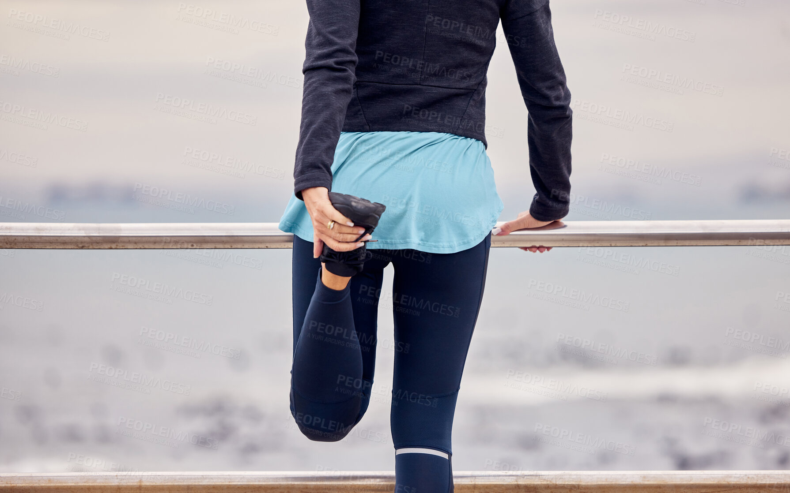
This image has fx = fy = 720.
<question>Does pixel (46,239) appear closer to the camera than the black running shoe at (359,218) in this picture? Format: JSON</question>
<answer>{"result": false}</answer>
<question>Camera-to-pixel (376,96) range? Give it in metres. Format: JSON</question>
<answer>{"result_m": 1.44}</answer>
<question>What's the spatial distance between the black running shoe at (359,218) and pixel (376,96)? Give it in metres. Format: JSON</question>
<answer>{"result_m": 0.31}</answer>
<question>How far is pixel (338,334) from where the picture was taken? Give it in metres. Format: JSON</question>
<answer>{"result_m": 1.45}</answer>
